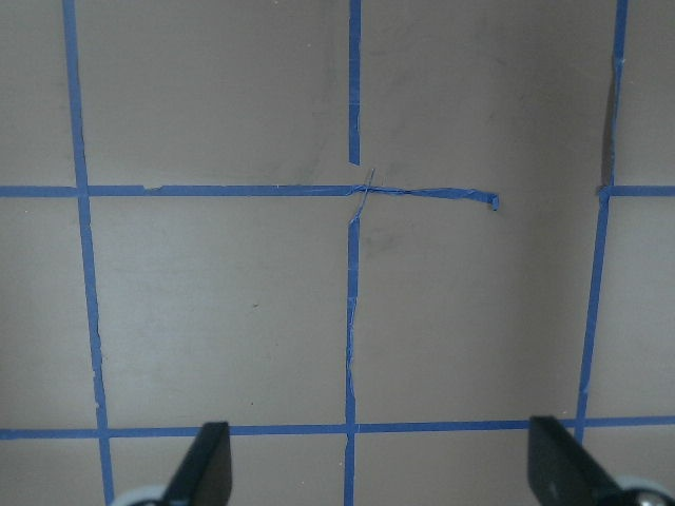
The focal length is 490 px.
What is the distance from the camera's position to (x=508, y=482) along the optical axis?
51.3 cm

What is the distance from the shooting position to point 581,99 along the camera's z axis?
0.44 m

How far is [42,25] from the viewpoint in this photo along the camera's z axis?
1.349ft

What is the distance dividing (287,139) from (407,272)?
16.6cm

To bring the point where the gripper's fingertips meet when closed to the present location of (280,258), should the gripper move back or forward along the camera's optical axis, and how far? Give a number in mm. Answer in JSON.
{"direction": "forward", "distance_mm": 297}

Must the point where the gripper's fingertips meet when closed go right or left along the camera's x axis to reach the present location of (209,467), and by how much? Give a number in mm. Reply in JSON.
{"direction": "left", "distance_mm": 45}

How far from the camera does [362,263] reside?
462mm

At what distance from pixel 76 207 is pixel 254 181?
0.531 ft

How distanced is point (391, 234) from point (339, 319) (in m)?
0.10

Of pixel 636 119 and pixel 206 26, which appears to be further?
pixel 636 119

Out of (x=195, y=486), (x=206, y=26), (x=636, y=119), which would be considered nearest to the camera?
(x=195, y=486)

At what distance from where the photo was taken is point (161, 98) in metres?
0.43

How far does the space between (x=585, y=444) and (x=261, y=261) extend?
0.39 meters

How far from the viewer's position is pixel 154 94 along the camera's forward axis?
1.397 ft

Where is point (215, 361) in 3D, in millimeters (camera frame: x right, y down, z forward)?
(-119, 103, 474)

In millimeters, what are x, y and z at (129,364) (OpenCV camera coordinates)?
(-202, 105, 471)

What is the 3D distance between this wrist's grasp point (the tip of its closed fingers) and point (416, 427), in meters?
0.36

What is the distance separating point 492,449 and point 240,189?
364 mm

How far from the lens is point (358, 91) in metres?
0.43

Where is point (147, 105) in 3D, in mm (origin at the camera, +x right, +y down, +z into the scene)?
(-168, -130, 427)

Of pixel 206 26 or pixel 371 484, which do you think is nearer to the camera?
pixel 206 26

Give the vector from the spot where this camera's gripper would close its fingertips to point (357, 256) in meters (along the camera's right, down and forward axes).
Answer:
(0.005, -0.056, 0.300)

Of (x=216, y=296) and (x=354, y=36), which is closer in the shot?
(x=354, y=36)

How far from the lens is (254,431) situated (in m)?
0.49

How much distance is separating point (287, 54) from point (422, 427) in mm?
379

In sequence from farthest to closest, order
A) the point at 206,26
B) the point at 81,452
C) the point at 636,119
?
the point at 81,452 > the point at 636,119 > the point at 206,26

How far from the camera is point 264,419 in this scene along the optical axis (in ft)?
1.60
